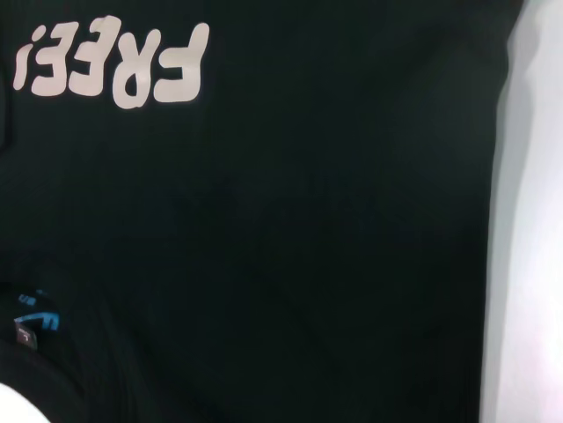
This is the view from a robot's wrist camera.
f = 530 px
- Depth to the spot at <423, 398>, please.
- 21.3 centimetres.
- Could you check if the spot at <407, 31> is closer to the camera than 40 centimetres? Answer yes or no.
- Yes
- Now determine: the spot at <278, 305> or the spot at <81, 184>, which is farther from the camera?
- That would be the spot at <81, 184>.
